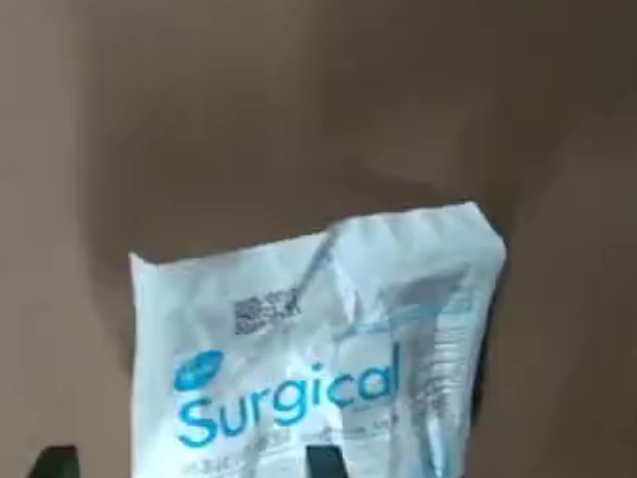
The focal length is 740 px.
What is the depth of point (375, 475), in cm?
19.9
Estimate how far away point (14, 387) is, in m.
0.171
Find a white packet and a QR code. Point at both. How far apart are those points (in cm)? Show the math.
White packet: pixel (339, 335), depth ≈ 18.6 cm
QR code: pixel (259, 312), depth ≈ 17.8 cm
Gap across the image ≈ 2.2 cm
Depth gap = 18.6 - 17.8 = 0.8 cm
Distance = √(gap across the image² + depth gap²) = √(2.2² + 0.8²) = 2.3 cm
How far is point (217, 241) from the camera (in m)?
0.174
